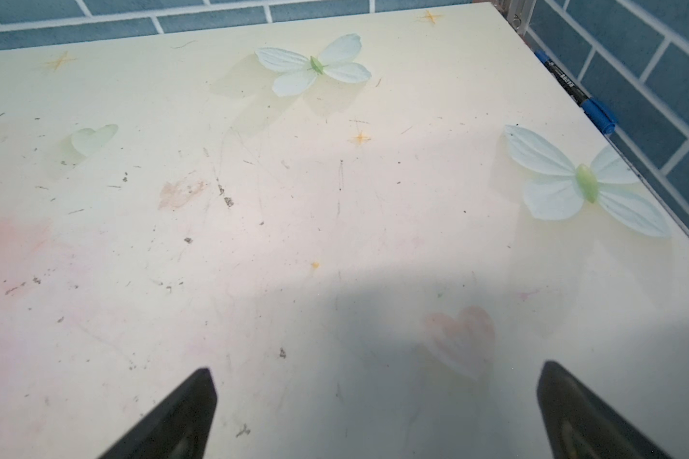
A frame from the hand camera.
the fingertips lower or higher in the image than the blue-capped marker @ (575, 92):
lower
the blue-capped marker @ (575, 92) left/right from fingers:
right 194 millimetres
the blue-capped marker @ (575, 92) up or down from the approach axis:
up
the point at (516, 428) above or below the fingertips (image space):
below
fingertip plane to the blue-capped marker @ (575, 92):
254 millimetres
